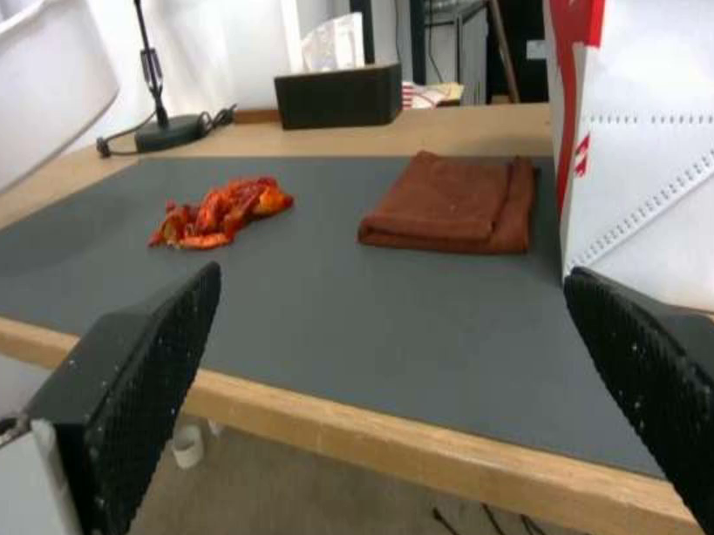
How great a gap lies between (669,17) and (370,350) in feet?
0.783

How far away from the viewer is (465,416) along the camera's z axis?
24.4 centimetres

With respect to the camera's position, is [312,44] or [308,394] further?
[312,44]

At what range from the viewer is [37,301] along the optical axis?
417mm

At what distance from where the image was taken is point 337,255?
41.2cm

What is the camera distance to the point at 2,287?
0.453m

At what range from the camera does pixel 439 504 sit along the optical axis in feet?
3.590

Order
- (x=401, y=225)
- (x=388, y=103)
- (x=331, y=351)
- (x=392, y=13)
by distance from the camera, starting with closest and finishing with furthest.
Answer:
1. (x=331, y=351)
2. (x=401, y=225)
3. (x=388, y=103)
4. (x=392, y=13)

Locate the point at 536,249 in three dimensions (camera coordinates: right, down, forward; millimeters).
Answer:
(157, -11, 372)

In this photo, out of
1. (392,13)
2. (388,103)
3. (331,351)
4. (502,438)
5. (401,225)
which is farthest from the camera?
(392,13)

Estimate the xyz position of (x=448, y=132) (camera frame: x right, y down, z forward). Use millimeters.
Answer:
(149, -164, 693)

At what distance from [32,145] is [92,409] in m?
0.459

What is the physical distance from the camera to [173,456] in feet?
4.421

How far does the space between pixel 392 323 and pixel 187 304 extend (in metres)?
0.229

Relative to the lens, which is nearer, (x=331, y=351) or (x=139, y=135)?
(x=331, y=351)

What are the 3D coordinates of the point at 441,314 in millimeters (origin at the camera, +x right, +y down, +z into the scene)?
(63, 27, 318)

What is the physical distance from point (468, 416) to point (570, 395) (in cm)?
6.0

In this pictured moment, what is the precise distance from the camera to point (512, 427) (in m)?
0.234

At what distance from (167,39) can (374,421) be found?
101.5cm

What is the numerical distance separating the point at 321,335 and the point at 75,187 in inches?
24.75

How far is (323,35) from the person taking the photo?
796 mm

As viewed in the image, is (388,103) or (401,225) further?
(388,103)

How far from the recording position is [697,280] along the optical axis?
0.286 m
